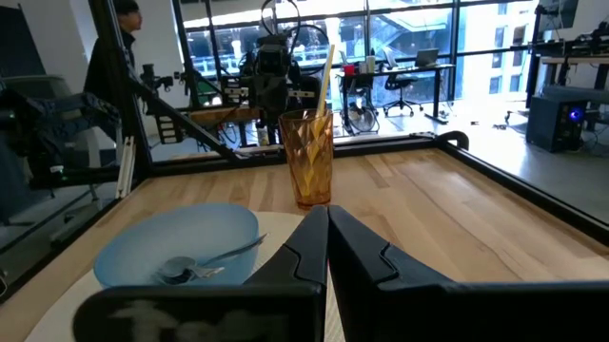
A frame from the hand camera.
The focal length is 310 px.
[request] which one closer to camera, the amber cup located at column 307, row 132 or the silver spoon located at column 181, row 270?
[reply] The silver spoon is the nearer one.
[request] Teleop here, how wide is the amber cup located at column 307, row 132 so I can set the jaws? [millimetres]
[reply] Something like 72 millimetres.
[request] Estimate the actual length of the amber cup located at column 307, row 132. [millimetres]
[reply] Maybe 169 millimetres.
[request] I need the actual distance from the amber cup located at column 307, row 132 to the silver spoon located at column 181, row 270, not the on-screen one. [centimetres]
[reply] Looks like 25.5 centimetres.
